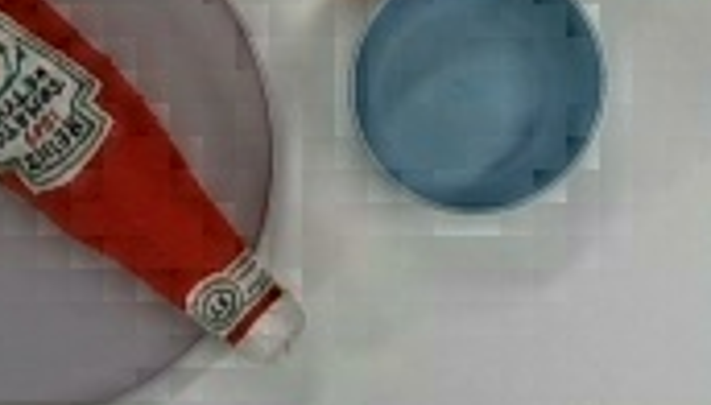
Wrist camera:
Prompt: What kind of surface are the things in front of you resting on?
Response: They are on a plain, whitish surface.

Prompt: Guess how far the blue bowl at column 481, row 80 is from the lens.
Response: 58.8 cm

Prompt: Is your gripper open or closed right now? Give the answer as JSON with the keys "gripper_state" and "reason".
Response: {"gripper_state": "unknown", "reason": "No gripper fingers or jaws can be seen in this view."}

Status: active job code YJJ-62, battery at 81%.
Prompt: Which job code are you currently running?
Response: The active job code is YJJ-62.

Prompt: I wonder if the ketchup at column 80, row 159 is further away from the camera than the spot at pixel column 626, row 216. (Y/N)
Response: N

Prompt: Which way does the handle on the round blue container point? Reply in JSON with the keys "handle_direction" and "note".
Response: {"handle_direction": null, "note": "The round blue container has no visible handle."}

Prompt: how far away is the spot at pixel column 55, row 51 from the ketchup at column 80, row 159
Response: 4.8 cm

